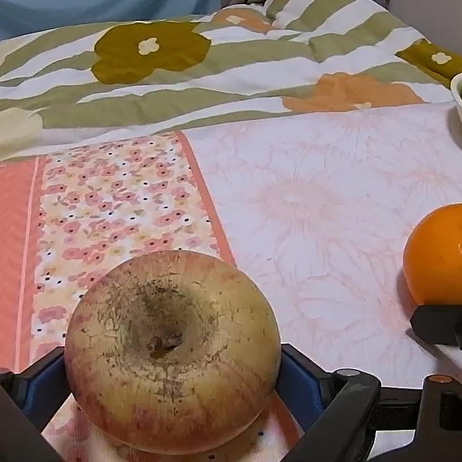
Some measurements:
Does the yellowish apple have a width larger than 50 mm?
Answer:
yes
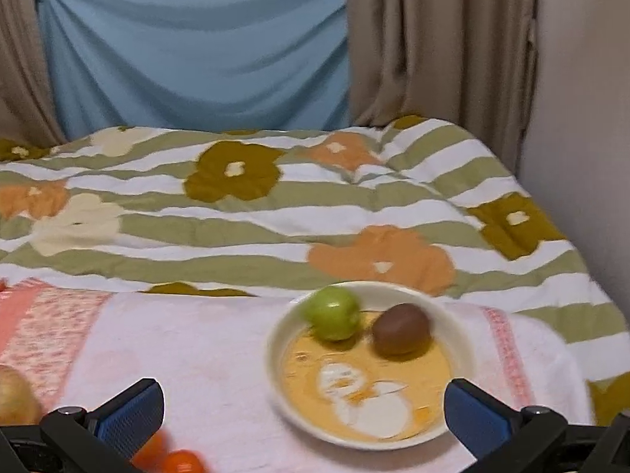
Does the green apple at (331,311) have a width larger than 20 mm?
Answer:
yes
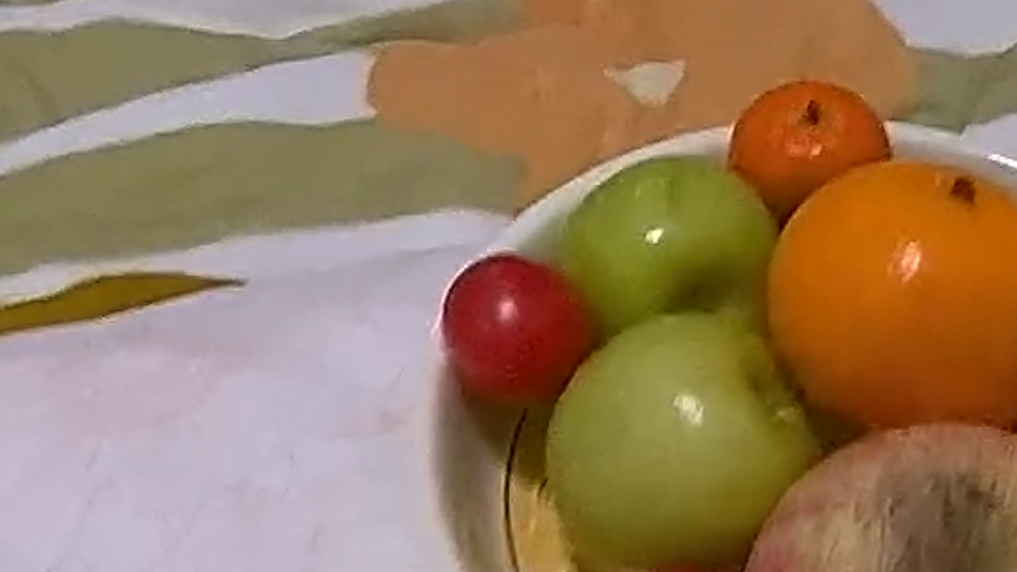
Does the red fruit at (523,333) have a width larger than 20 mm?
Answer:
yes
